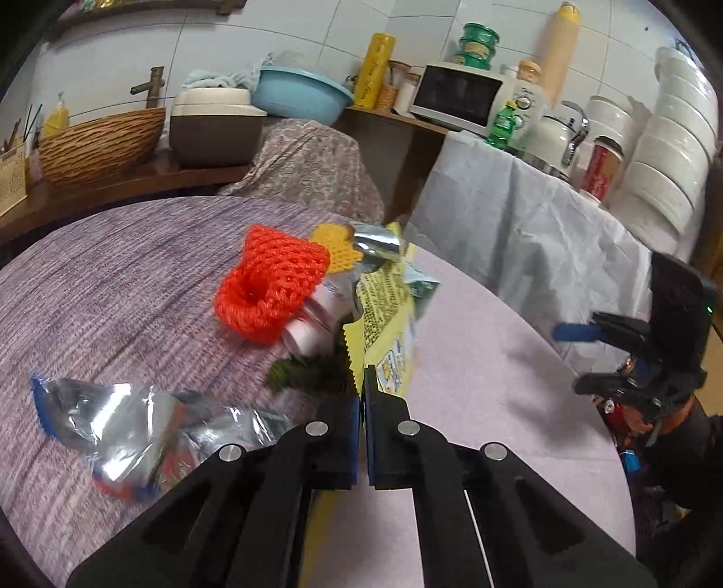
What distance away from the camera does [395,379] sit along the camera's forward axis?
146 millimetres

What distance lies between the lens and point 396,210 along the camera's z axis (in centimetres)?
108.9

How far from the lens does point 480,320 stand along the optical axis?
29.6 cm

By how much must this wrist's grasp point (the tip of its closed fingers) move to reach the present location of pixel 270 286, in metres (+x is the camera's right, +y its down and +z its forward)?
(-0.056, -0.045, 0.032)

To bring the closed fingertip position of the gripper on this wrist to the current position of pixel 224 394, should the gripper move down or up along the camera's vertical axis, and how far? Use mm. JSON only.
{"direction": "down", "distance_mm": 21}

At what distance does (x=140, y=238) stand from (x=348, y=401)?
0.304 m

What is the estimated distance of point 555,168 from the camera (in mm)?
515

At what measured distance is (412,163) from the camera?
98.3 centimetres

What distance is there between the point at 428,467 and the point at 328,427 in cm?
3.4

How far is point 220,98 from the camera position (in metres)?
0.403

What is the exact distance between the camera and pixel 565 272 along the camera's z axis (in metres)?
0.521

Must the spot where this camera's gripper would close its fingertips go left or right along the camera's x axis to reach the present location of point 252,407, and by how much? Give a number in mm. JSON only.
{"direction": "left", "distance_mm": 66}

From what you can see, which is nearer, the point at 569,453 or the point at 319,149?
the point at 569,453

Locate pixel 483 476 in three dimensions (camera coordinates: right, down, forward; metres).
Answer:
(0.033, 0.047, 0.060)

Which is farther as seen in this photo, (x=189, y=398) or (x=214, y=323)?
(x=214, y=323)

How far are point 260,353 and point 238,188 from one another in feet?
1.735

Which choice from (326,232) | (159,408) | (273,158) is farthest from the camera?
(273,158)

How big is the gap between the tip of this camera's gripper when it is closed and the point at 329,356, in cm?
5.5

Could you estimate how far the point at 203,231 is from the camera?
0.279 metres

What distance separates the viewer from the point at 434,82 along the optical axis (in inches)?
28.64

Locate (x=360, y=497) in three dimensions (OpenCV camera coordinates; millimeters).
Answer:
(-1, 105, 124)

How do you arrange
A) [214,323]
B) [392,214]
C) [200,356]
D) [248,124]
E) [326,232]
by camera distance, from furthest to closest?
[392,214] > [248,124] > [326,232] > [214,323] > [200,356]

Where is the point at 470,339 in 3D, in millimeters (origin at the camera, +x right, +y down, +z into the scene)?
(108, 36, 263)

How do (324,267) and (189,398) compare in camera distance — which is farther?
(324,267)

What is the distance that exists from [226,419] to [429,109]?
1036 millimetres

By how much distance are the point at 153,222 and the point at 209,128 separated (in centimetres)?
31.1

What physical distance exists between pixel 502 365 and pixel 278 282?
220 mm
